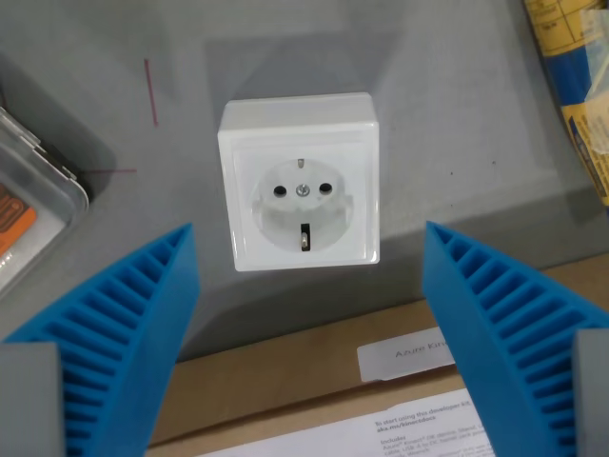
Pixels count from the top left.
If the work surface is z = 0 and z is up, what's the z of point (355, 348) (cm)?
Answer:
3.0 centimeters
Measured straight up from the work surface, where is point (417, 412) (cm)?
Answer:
6.1 centimeters
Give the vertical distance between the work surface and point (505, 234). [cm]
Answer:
0.0 centimeters
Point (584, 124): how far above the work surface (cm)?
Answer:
2.3 centimeters
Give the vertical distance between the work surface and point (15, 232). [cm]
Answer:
2.5 centimeters
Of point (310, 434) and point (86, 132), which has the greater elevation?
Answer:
point (310, 434)
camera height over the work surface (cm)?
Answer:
25.4 centimeters
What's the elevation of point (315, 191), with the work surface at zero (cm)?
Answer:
3.2 centimeters
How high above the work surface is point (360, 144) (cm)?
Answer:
4.8 centimeters
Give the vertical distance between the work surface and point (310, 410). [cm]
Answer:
6.0 centimeters
